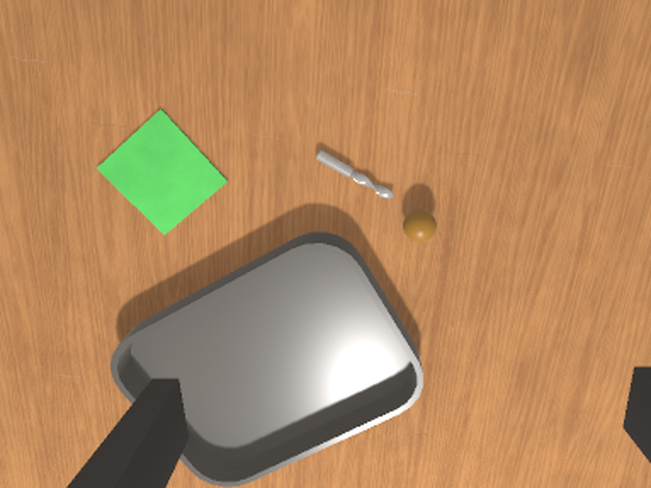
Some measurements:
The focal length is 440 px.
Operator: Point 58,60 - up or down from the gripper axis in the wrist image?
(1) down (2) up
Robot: 2
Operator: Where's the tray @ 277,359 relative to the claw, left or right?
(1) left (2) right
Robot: 1
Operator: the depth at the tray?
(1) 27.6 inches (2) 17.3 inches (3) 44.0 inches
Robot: 2
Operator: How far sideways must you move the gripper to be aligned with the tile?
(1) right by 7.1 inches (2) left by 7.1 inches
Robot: 2
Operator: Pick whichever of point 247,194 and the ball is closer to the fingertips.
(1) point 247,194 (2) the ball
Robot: 2
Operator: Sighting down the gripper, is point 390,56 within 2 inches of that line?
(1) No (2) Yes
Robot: 1
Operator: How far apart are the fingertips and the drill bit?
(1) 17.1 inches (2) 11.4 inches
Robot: 2
